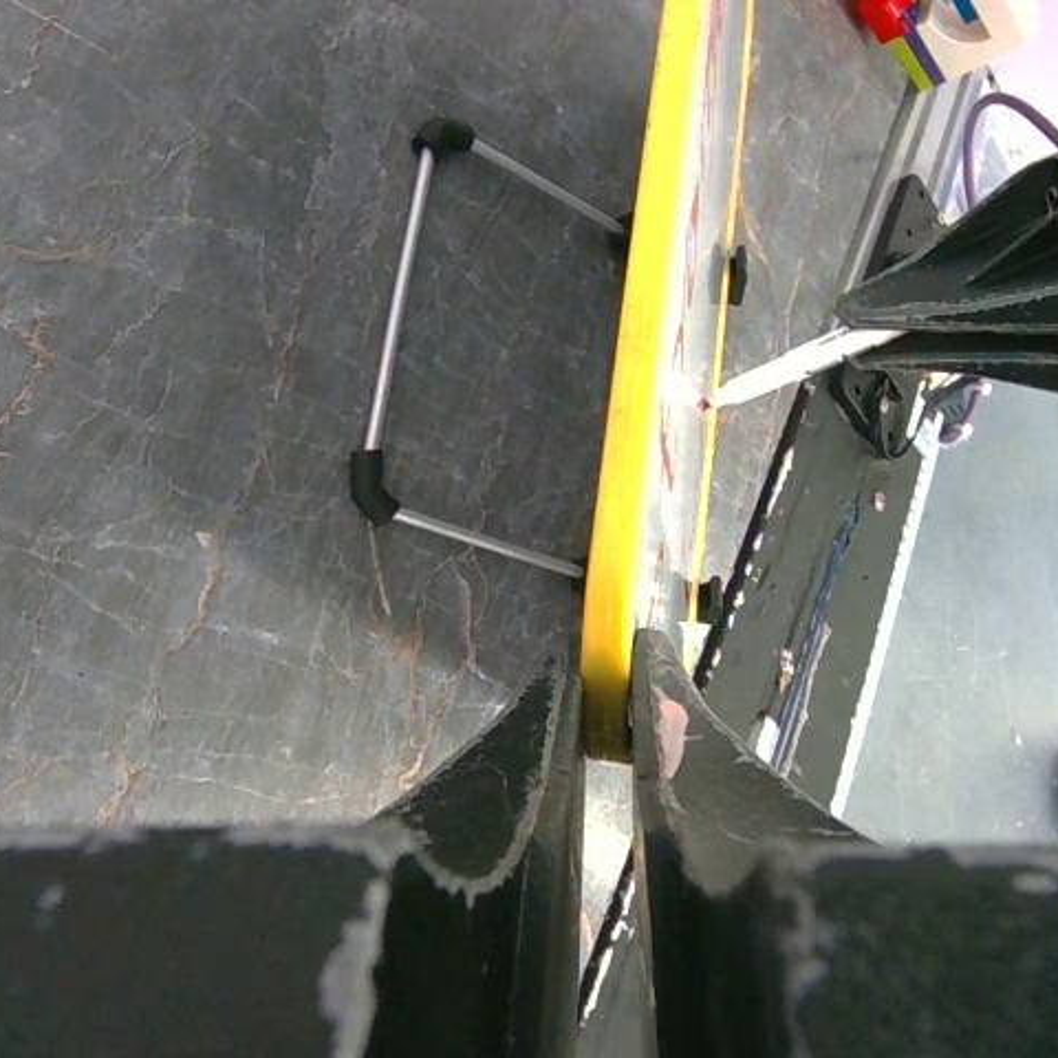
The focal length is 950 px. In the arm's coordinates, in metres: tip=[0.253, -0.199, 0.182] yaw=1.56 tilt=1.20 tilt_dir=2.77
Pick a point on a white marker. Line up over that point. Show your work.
White marker: pixel (840, 342)
Going straight down, the gripper lands at: (203, 678)
Error right in the picture ≈ 0.146 m
Error up in the picture ≈ 0.104 m
Picture right, in the arm's axes = (cos(yaw), sin(yaw)) = (cos(1.56), sin(1.56)) = (0.011, 1.000)
Picture up, in the arm's axes = (-sin(yaw), cos(yaw)) = (-1.000, 0.011)
Move = error right × picture right + error up × picture up = 0.146 × (0.011, 1.000) + 0.104 × (-1.000, 0.011) = (-0.102, 0.147) m
Target = tip + move = (0.253, -0.199) + (-0.102, 0.147) = (0.151, -0.052) m
Distance to move = √((-0.102)² + 0.147²) = 0.179 m
Already lined up (within 0.02 m)? 0.179 ≥ 0.02, so no
